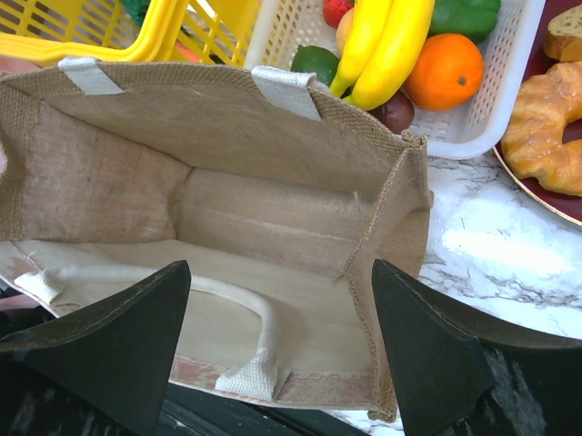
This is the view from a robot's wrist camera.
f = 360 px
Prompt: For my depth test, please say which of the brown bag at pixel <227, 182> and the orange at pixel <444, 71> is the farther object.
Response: The farther one is the brown bag.

